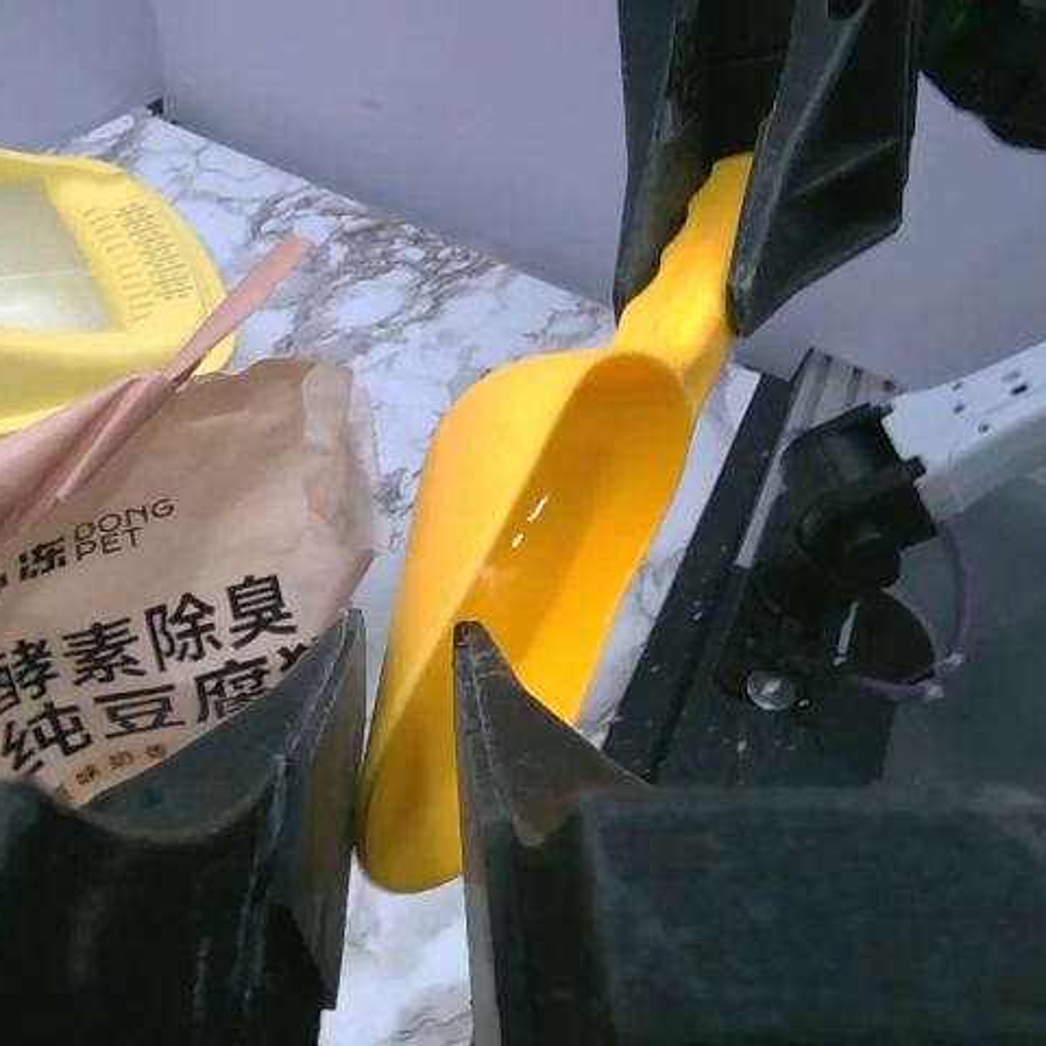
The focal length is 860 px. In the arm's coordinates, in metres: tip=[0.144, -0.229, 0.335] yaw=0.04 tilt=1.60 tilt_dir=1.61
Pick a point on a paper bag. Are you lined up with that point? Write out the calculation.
Paper bag: pixel (51, 615)
Where the gripper would land, going straight down: (399, 689)
Offset right in the image ≈ -0.100 m
Offset up in the image ≈ 0.069 m
Image right, in the arm's axes = (cos(yaw), sin(yaw)) = (cos(0.04), sin(0.04)) = (0.999, 0.040)
Image up, in the arm's axes = (-sin(yaw), cos(yaw)) = (-0.040, 0.999)
Move = offset right × image right + offset up × image up = -0.100 × (0.999, 0.040) + 0.069 × (-0.040, 0.999) = (-0.103, 0.065) m
New position = tip + move = (0.144, -0.229) + (-0.103, 0.065) = (0.041, -0.164) m
Length of the move = √((-0.103)² + 0.065²) = 0.122 m
Lined up (within 0.02 m)? 0.122 ≥ 0.02, so no
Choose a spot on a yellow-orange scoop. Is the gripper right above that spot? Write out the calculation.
Yellow-orange scoop: pixel (550, 567)
Where the gripper would land, going straight down: (399, 689)
Offset right in the image ≈ 0.037 m
Offset up in the image ≈ 0.047 m
Image right, in the arm's axes = (cos(yaw), sin(yaw)) = (cos(0.04), sin(0.04)) = (0.999, 0.040)
Image up, in the arm's axes = (-sin(yaw), cos(yaw)) = (-0.040, 0.999)
Move = offset right × image right + offset up × image up = 0.037 × (0.999, 0.040) + 0.047 × (-0.040, 0.999) = (0.035, 0.048) m
New position = tip + move = (0.144, -0.229) + (0.035, 0.048) = (0.179, -0.181) m
Length of the move = √(0.035² + 0.048²) = 0.059 m
Lined up (within 0.02 m)? 0.059 ≥ 0.02, so no
